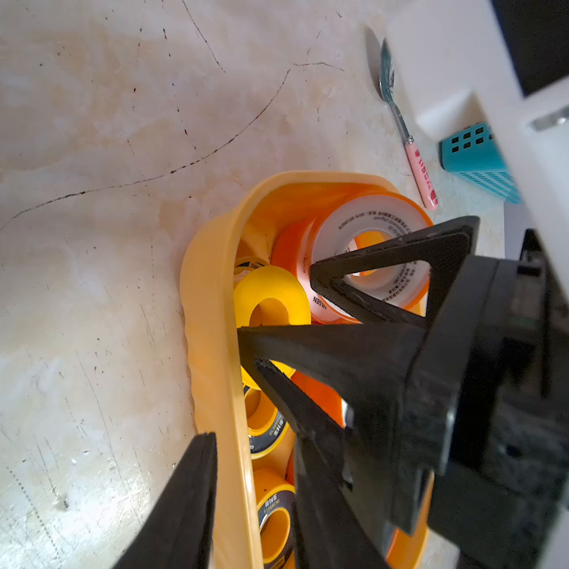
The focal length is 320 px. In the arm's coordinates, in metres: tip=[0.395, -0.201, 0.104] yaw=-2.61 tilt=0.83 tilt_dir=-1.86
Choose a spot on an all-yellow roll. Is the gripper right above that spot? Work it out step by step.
All-yellow roll: at (275, 291)
Where the gripper would land: (140, 387)
Error right in the picture ≈ 0.050 m
Error up in the picture ≈ 0.047 m
Picture right, in the arm's axes = (cos(yaw), sin(yaw)) = (cos(-2.61), sin(-2.61)) = (-0.862, -0.507)
Picture up, in the arm's axes = (-sin(yaw), cos(yaw)) = (0.507, -0.862)
Move = error right × picture right + error up × picture up = 0.050 × (-0.862, -0.507) + 0.047 × (0.507, -0.862) = (-0.019, -0.066) m
Target = tip + move = (0.395, -0.201) + (-0.019, -0.066) = (0.376, -0.267) m
Length of the move = √((-0.019)² + (-0.066)²) = 0.069 m
Lined up (within 0.02 m)? 0.069 ≥ 0.02, so no
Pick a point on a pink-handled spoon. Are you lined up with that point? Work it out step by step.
Pink-handled spoon: at (420, 166)
Where the gripper would land: (140, 387)
Error right in the picture ≈ 0.295 m
Error up in the picture ≈ 0.174 m
Picture right, in the arm's axes = (cos(yaw), sin(yaw)) = (cos(-2.61), sin(-2.61)) = (-0.862, -0.507)
Picture up, in the arm's axes = (-sin(yaw), cos(yaw)) = (0.507, -0.862)
Move = error right × picture right + error up × picture up = 0.295 × (-0.862, -0.507) + 0.174 × (0.507, -0.862) = (-0.166, -0.300) m
Target = tip + move = (0.395, -0.201) + (-0.166, -0.300) = (0.229, -0.501) m
Length of the move = √((-0.166)² + (-0.300)²) = 0.343 m
Lined up (within 0.02 m)? 0.343 ≥ 0.02, so no
